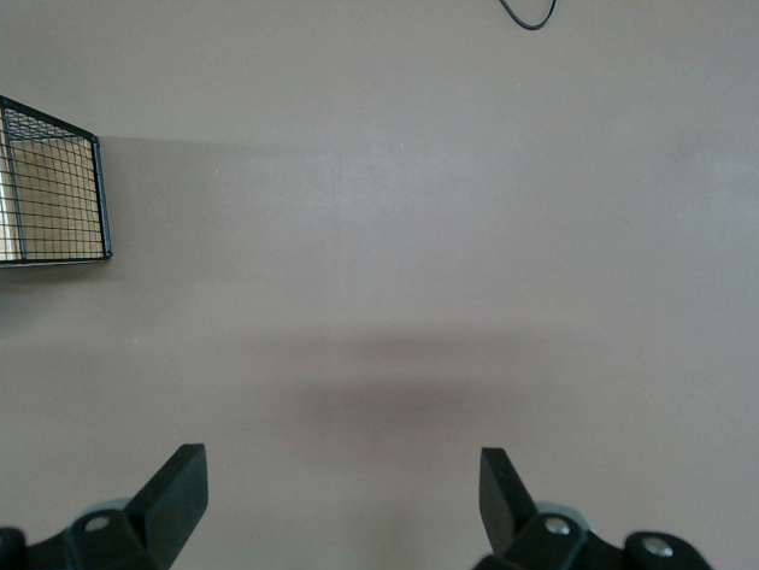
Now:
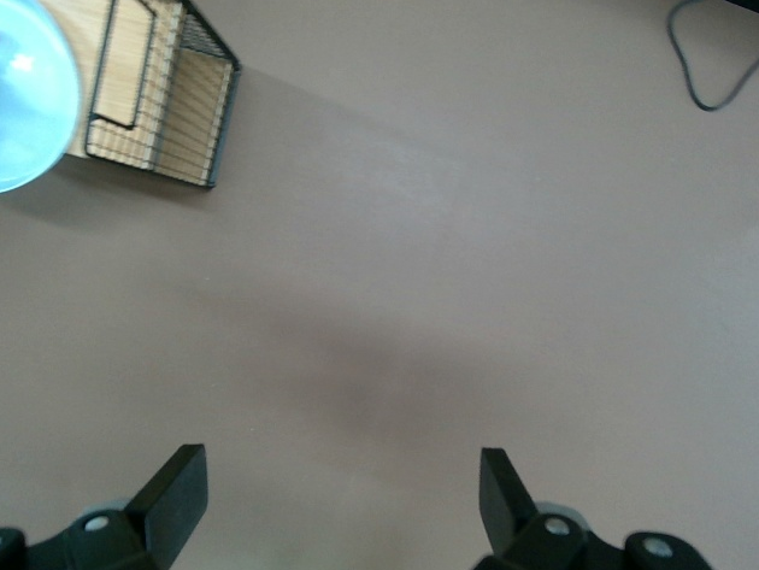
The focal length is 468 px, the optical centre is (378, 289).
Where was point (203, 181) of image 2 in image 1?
[99, 253]
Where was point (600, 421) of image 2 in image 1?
[545, 351]
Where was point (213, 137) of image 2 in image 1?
[94, 211]
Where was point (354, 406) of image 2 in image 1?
[310, 414]
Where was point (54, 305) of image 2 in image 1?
[5, 413]
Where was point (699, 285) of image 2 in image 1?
[590, 191]
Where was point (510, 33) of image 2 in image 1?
[328, 22]
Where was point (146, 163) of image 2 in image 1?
[11, 254]
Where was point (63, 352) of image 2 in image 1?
[27, 453]
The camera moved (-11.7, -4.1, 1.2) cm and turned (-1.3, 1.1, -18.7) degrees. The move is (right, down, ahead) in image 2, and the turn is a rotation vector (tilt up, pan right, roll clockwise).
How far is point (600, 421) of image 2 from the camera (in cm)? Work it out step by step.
Match in image 1: (545, 351)
Lens distortion: small
Without the rotation = (545, 351) rotated by (1.3, -1.1, 18.7) degrees = (508, 388)
Disparity in x = 508 − 600 = -92 px
Pixels from centre = 508 − 378 = 130 px
Depth = (focal length × move right − pixels from centre × move ahead) ÷ disparity = (468 × (-11.7) − 130 × 1.2) ÷ (-92) = (-5475.6 − 156) ÷ (-92) = -5631.6 ÷ (-92) = 61.2 cm
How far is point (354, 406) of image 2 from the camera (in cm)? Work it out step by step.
Match in image 1: (310, 414)
Lens distortion: small
Without the rotation = (310, 414) rotated by (1.3, -1.1, 18.7) degrees = (267, 374)
Disparity in x = 267 − 354 = -87 px
Pixels from centre = 267 − 378 = -111 px
Depth = (focal length × move right − pixels from centre × move ahead) ÷ disparity = (468 × (-11.7) − (-111) × 1.2) ÷ (-87) = (-5475.6 − (-133.2)) ÷ (-87) = -5342.4 ÷ (-87) = 61.4 cm
